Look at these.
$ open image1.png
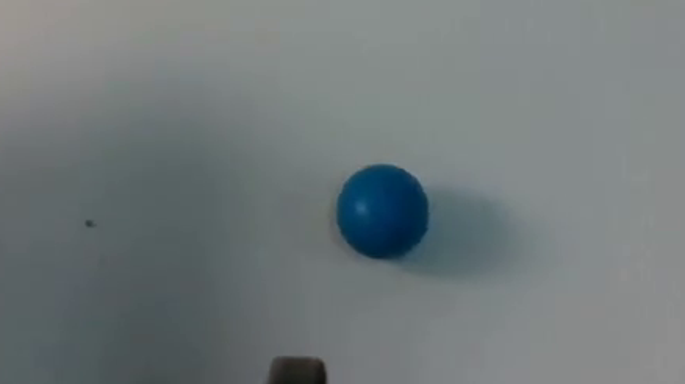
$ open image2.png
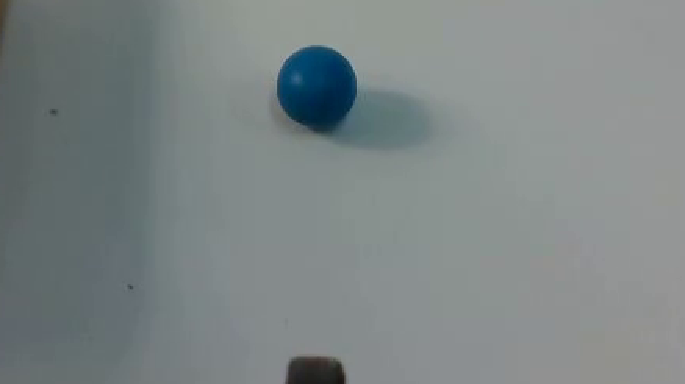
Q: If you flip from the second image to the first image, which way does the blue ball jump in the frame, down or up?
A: down
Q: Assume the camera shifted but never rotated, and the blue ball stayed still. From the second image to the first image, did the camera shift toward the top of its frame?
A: yes
